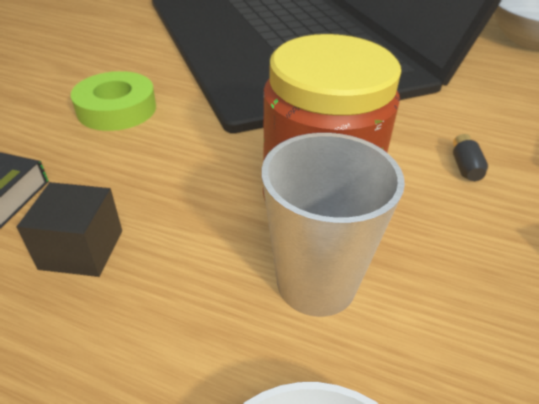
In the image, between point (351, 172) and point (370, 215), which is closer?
point (370, 215)

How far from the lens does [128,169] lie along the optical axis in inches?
13.54

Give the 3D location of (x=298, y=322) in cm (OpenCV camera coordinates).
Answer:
(1.6, 6.5, 25.0)

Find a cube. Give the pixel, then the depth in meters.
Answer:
(72, 229), 0.246 meters

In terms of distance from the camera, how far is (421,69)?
44.9cm

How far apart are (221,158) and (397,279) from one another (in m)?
0.16

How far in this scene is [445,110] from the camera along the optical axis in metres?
0.42

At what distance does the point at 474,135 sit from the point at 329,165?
201 millimetres

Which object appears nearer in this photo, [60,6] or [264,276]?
[264,276]

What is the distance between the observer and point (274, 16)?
54.1 cm

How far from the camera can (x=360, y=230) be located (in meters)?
0.20

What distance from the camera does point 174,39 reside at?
49.5 centimetres

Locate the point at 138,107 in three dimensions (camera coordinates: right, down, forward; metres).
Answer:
(-0.107, -0.078, 0.380)

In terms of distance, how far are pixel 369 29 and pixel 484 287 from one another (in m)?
0.35

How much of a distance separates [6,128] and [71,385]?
24.9 cm

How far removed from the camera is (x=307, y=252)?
210 millimetres

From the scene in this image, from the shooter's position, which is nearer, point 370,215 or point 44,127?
point 370,215

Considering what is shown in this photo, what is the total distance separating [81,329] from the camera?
0.24 meters

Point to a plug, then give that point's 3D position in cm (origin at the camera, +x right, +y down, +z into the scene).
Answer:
(469, 158), at (14.4, -3.1, 33.3)
